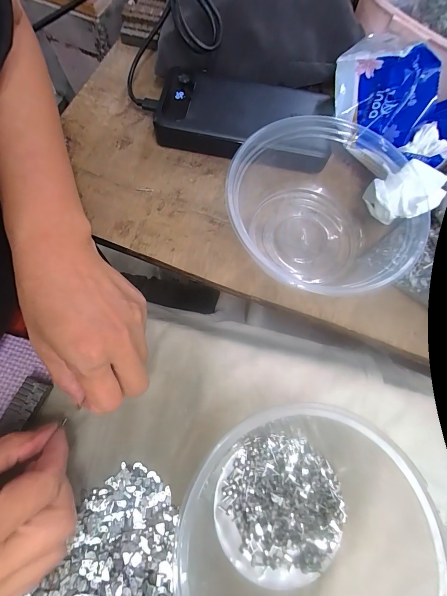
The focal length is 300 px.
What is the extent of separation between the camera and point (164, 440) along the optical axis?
22.7 centimetres

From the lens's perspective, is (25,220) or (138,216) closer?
(25,220)

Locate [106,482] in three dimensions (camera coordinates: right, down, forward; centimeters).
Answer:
(-8.4, 13.2, 21.4)

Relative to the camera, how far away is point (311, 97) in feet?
0.876

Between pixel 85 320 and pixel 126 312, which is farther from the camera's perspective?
pixel 126 312

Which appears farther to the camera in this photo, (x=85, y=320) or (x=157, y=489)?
(x=157, y=489)

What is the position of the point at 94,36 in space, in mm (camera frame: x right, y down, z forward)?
(-179, -364, 413)

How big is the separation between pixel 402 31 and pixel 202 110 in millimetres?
186

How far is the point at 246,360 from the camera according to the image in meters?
0.251

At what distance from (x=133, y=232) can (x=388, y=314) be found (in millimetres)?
219

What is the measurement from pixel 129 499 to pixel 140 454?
28mm

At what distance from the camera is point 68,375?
20.6cm

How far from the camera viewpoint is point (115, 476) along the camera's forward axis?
21.6cm

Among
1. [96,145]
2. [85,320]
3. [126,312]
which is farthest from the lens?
[96,145]

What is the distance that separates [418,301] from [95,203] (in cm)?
28.1

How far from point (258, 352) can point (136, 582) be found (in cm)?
17.4

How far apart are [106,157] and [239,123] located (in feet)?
0.402

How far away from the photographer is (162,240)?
246mm

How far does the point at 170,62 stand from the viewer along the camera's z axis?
268mm

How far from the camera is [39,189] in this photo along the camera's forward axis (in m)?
0.193

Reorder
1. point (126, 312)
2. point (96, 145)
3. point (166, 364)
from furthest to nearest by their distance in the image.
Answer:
point (96, 145)
point (166, 364)
point (126, 312)

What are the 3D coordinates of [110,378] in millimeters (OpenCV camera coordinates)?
(-71, 51, 188)

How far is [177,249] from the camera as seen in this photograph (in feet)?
0.805
